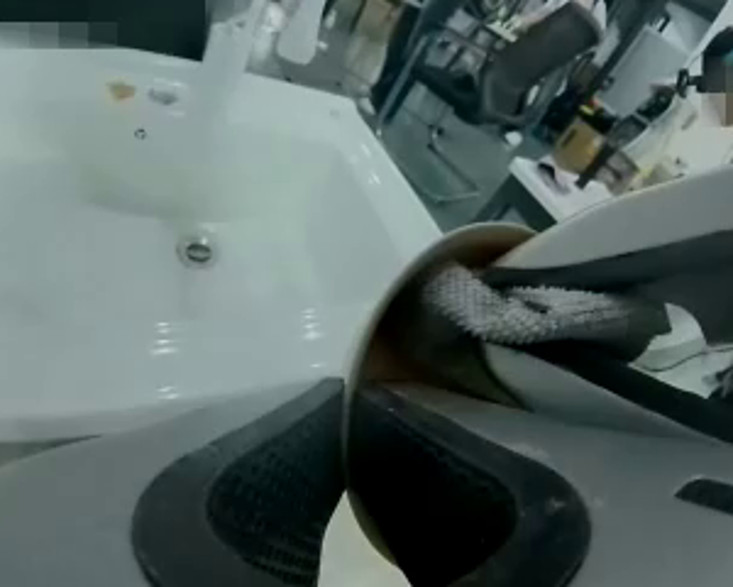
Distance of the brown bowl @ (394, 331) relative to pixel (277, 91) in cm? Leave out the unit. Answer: 53.9
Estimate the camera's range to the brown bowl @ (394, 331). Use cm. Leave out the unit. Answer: 12.8
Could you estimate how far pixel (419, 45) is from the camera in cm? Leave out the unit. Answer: 151.3
